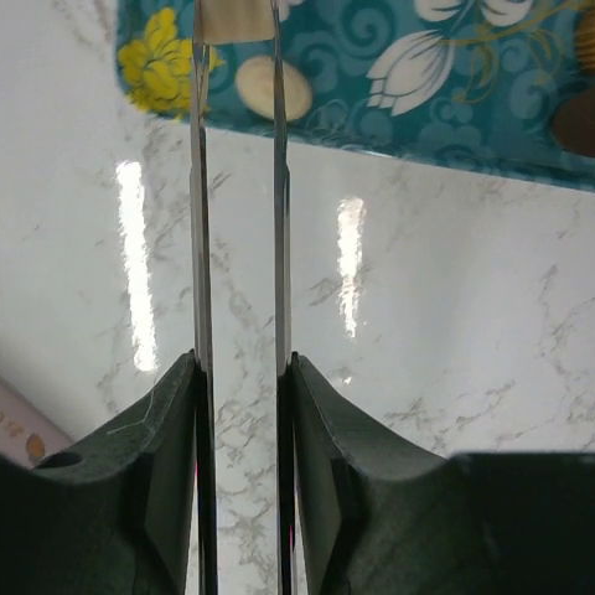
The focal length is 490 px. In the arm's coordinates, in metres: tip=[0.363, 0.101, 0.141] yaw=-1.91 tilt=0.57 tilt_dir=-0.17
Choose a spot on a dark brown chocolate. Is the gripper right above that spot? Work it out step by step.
Dark brown chocolate: at (593, 123)
Going straight down, the gripper lands at: (271, 267)
Error right in the image ≈ 0.144 m
Error up in the image ≈ 0.073 m
Image right, in the arm's axes = (cos(yaw), sin(yaw)) = (cos(-1.91), sin(-1.91)) = (-0.333, -0.943)
Image up, in the arm's axes = (-sin(yaw), cos(yaw)) = (0.943, -0.333)
Move = error right × image right + error up × image up = 0.144 × (-0.333, -0.943) + 0.073 × (0.943, -0.333) = (0.021, -0.160) m
Target = tip + move = (0.363, 0.101) + (0.021, -0.160) = (0.384, -0.059) m
Distance to move = √(0.021² + (-0.160)²) = 0.161 m
Lined up (within 0.02 m)? 0.161 ≥ 0.02, so no
